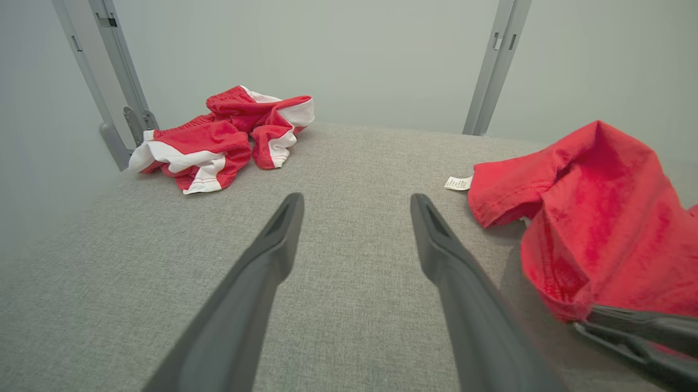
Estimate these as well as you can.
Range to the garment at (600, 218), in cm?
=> Approximately 21cm
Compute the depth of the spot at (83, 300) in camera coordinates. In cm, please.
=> Approximately 18cm
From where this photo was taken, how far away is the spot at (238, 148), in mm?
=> Approximately 298mm
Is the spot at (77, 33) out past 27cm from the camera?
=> Yes
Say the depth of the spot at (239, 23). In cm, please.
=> Approximately 62cm
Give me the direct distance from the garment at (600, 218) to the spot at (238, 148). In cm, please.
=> Approximately 35cm
